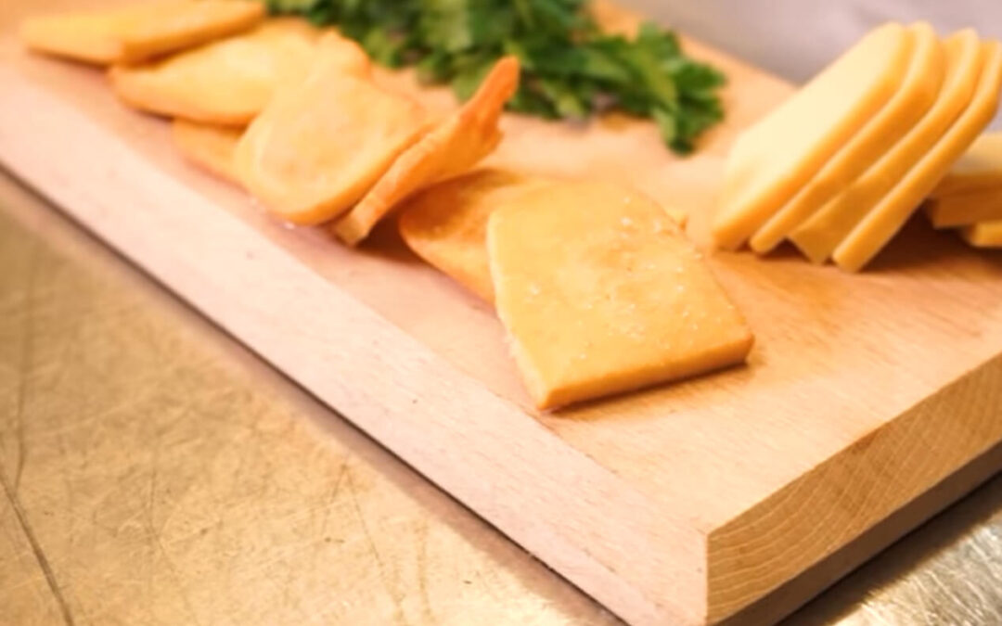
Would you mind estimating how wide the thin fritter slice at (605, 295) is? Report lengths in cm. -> The span of the thin fritter slice at (605, 295) from edge to edge is 5.8 cm.
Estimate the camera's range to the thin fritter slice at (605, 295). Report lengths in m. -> The thin fritter slice at (605, 295) has a depth from the camera of 0.523 m.
